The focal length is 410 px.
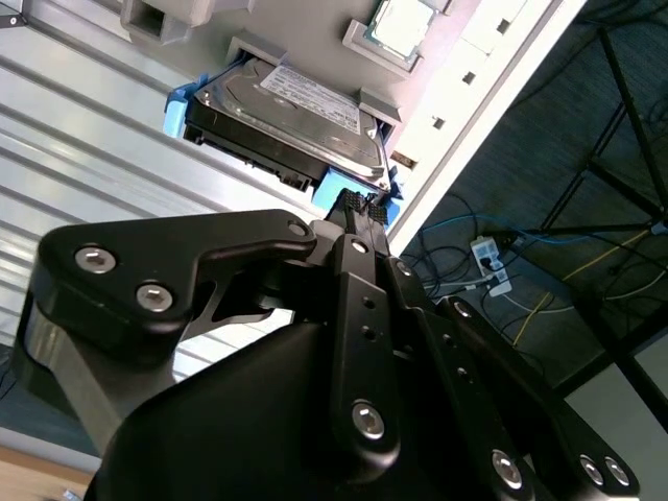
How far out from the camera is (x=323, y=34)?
0.292 metres

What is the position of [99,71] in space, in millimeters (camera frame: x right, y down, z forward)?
(-180, -137, 316)

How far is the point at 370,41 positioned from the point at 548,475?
27.8 centimetres

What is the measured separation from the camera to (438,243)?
4.209 feet

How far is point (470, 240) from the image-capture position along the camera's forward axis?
1.270 meters

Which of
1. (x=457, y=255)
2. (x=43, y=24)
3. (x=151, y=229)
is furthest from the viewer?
(x=457, y=255)

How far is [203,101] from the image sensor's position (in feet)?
0.586

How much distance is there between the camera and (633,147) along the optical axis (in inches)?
42.48

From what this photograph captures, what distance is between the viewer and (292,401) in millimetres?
70

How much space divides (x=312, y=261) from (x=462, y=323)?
0.044m

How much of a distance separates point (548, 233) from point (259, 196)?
970 millimetres

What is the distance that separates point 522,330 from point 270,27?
1.417 m

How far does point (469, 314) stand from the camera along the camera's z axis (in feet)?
0.382

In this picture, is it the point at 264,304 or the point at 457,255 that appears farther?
the point at 457,255

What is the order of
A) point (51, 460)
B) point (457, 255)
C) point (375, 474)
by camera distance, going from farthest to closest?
point (457, 255), point (51, 460), point (375, 474)

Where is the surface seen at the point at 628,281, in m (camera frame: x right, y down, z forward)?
(0.954, 0.105, 1.314)

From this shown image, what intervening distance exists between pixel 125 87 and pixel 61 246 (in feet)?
0.996

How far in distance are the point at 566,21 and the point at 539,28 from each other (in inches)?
0.71

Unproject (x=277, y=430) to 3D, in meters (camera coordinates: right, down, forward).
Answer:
(-0.009, 0.028, 0.064)

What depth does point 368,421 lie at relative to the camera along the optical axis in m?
0.065

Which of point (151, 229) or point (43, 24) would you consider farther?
point (43, 24)

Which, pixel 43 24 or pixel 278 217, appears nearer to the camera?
pixel 278 217

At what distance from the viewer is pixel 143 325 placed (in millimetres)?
67
